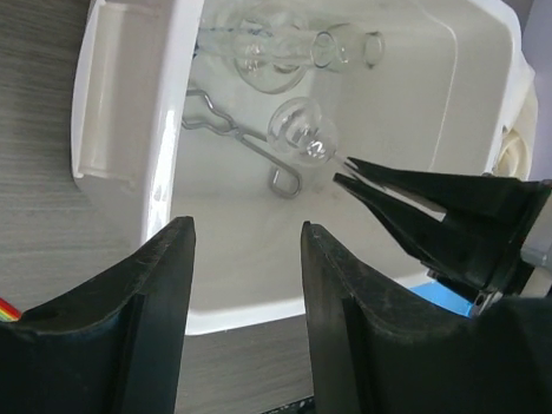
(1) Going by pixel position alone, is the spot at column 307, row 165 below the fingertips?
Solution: no
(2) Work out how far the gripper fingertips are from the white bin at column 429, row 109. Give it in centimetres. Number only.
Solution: 34.4
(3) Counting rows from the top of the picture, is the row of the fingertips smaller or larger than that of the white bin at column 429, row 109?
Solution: larger
